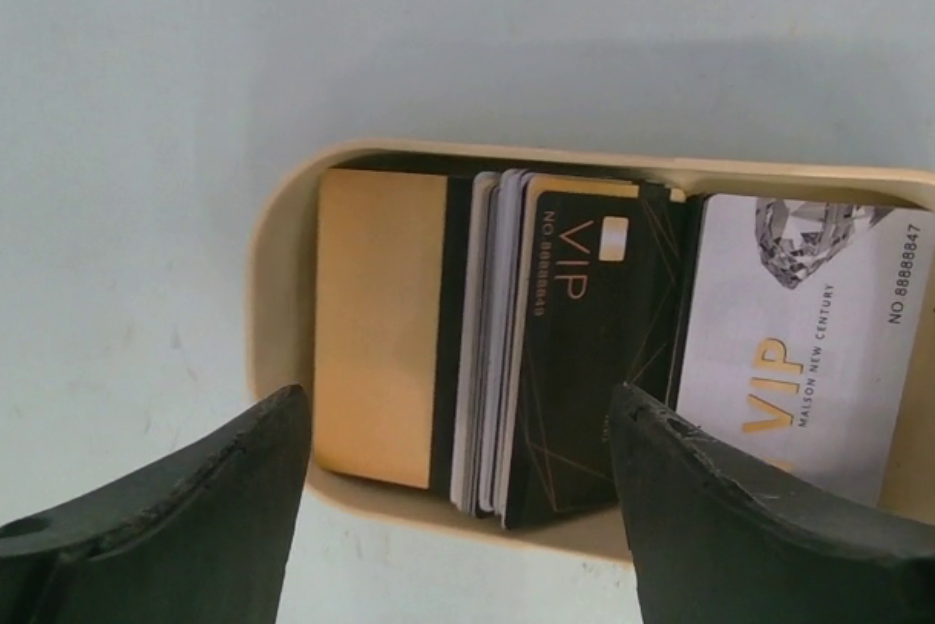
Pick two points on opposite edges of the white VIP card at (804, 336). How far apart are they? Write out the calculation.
True span ≈ 5.4 cm
Opposite edges: (690, 311), (908, 360)
Span in pixels = √((908 - 690)² + (360 - 311)²) = 223 px
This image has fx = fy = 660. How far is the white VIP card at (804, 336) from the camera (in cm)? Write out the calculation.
Distance = focal length × true span / span in pixels = 660 × 5.4 / 223 = 16.0 cm
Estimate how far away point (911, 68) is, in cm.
16.5
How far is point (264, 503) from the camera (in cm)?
11.5
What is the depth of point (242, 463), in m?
0.10
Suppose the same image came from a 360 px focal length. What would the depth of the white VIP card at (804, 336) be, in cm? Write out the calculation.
Distance = focal length × true span / span in pixels = 360 × 5.4 / 223 = 8.7 cm
